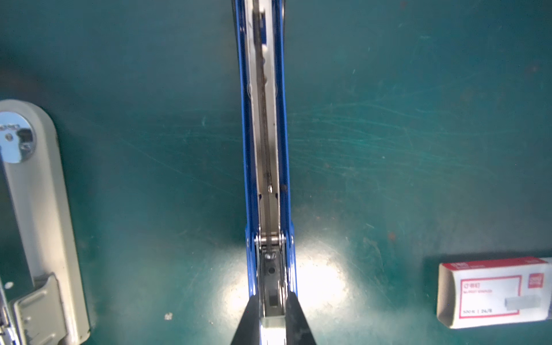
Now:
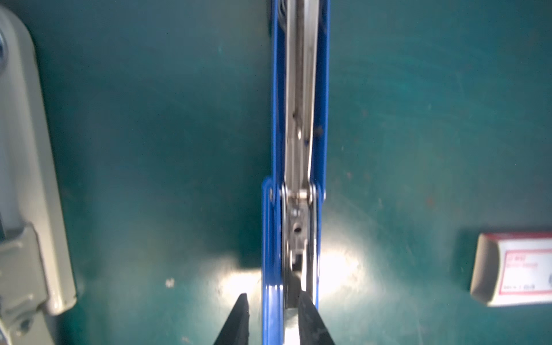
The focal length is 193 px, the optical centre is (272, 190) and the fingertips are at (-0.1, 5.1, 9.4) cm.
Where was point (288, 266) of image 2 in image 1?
[266, 302]
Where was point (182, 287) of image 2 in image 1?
[179, 319]
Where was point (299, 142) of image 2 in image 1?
[270, 196]
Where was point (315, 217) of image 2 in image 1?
[284, 260]
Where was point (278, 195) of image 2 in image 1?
[253, 243]
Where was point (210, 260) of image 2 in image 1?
[202, 296]
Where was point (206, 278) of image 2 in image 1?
[199, 311]
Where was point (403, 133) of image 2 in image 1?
[362, 181]
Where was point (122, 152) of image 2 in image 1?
[127, 209]
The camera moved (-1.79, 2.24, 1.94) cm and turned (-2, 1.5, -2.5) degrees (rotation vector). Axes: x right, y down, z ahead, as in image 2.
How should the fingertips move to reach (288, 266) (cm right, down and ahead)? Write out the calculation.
Same point in image 1: (266, 302)
Lens distortion: small
Corrected for the turn = (266, 302) rotated by (2, -1.5, 2.5) degrees = (256, 293)
Disparity in x = 256 - 288 = -32 px
Pixels from centre = 256 - 272 = -16 px
Depth = (focal length * move right - pixels from centre * move ahead) / disparity = (193 * (-1.79) - (-16) * 1.94) / (-32) = (-345.47 - (-31.04)) / (-32) = -314.43 / (-32) = 9.8 cm
Right of the camera ≈ 0.8 cm
Down from the camera ≈ 3.5 cm
From the fingertips = (right, down, depth) - fingertips = (0.8, 3.5, 9.8) - (-0.1, 5.1, 9.4) = (0.9, -1.6, 0.4) cm
Between the fingers? maybe
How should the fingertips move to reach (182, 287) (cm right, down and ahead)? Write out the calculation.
Same point in image 1: (179, 319)
Lens distortion: small, but non-square pixels can throw off triangulation
Depth by eye ≈ 12.0 cm
Right of the camera ≈ -5.5 cm
Down from the camera ≈ 5.5 cm
From the fingertips = (right, down, depth) - fingertips = (-5.5, 5.5, 12.0) - (-0.1, 5.1, 9.4) = (-5.4, 0.4, 2.6) cm
Between the fingers? no
